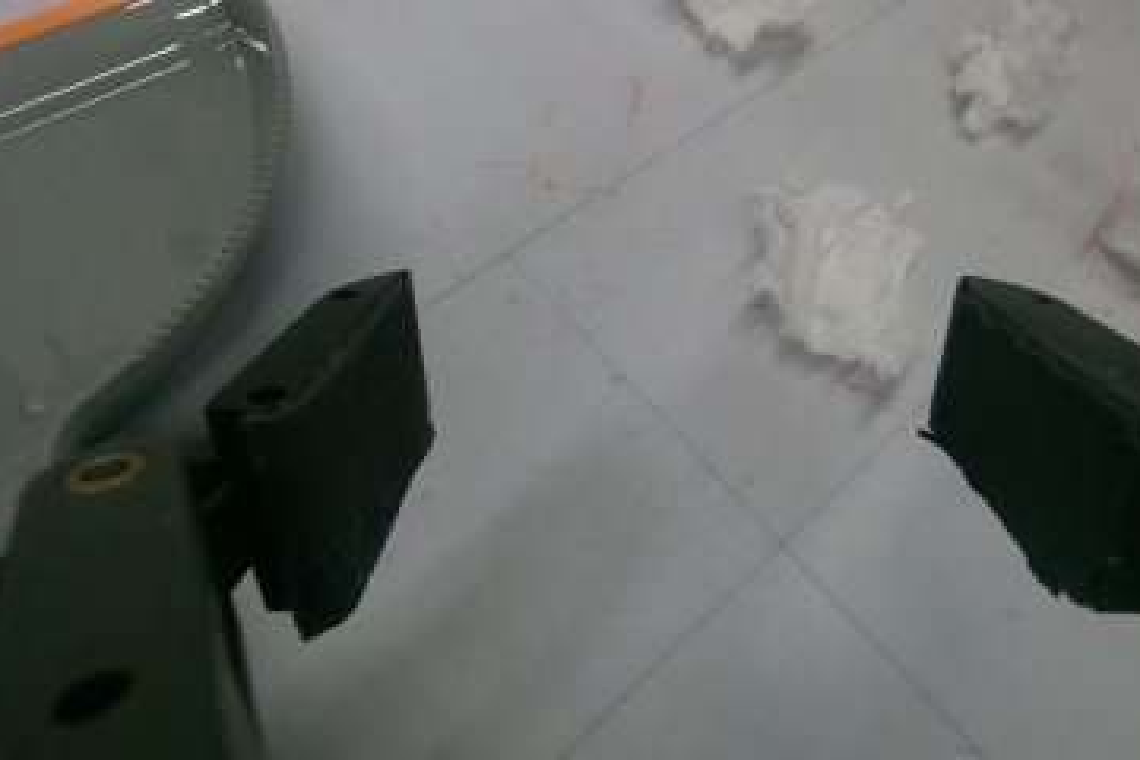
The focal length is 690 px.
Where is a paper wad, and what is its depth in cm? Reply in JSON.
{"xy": [837, 277], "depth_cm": 16.4}
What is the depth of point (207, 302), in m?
0.125
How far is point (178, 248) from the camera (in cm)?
15.9
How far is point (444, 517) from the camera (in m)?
0.136
